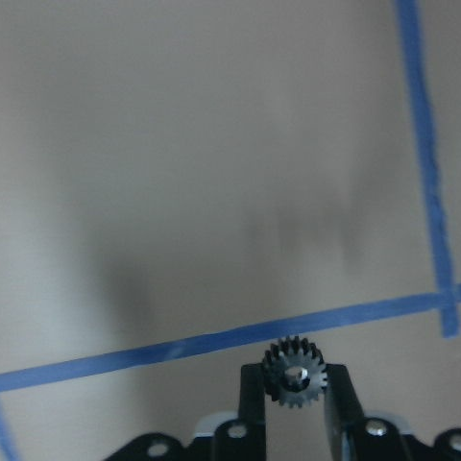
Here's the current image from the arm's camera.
Q: How wide must the gripper open to fit around the small black toothed gear at pixel column 293, row 364?
A: 2.1 cm.
